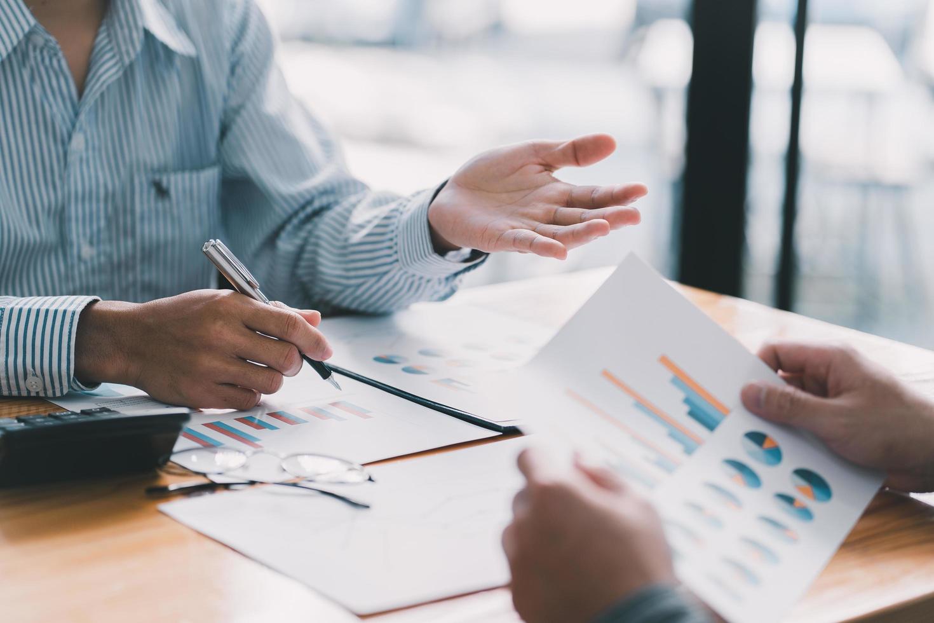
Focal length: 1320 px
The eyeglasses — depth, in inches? 30.7 inches
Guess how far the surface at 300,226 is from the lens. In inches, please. 49.1 inches
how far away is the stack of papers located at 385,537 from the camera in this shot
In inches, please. 28.0 inches
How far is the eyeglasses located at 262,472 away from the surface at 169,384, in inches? 5.5 inches
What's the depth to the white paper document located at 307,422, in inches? 33.9 inches
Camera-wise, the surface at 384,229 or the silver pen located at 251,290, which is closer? The silver pen located at 251,290
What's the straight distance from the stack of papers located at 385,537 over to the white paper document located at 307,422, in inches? 6.6 inches
